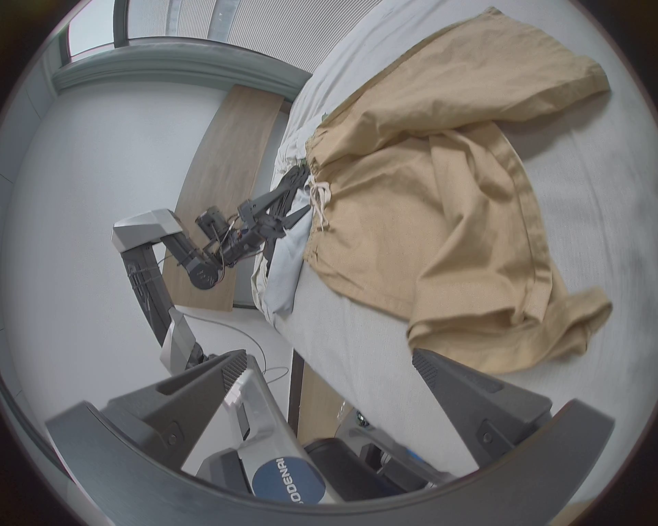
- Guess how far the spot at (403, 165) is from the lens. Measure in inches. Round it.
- 7in.
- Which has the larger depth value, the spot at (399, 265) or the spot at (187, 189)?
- The spot at (187, 189).
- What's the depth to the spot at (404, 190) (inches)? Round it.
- 7in.
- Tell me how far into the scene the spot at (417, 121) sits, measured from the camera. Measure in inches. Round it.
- 5in.
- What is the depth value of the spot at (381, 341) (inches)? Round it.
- 7in.
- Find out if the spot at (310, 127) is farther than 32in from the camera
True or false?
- False.
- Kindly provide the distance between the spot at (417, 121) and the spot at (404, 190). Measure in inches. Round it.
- 3in.
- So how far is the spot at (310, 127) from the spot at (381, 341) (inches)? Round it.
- 22in.
